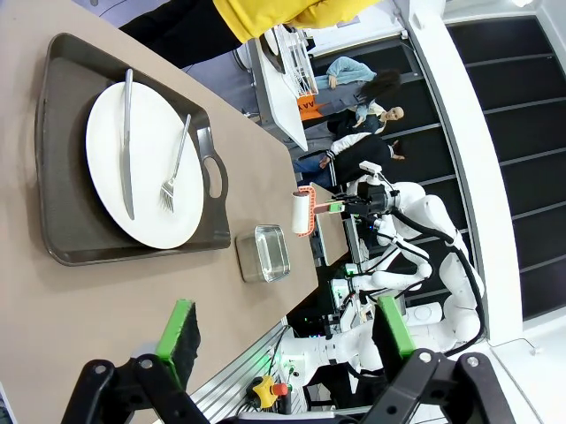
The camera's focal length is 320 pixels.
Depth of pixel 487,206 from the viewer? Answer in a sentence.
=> Pixel 487,206 sits about 3.90 m away.
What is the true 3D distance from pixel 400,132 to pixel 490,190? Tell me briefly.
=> roughly 1.62 m
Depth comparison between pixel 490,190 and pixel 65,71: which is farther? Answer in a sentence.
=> That's pixel 490,190.
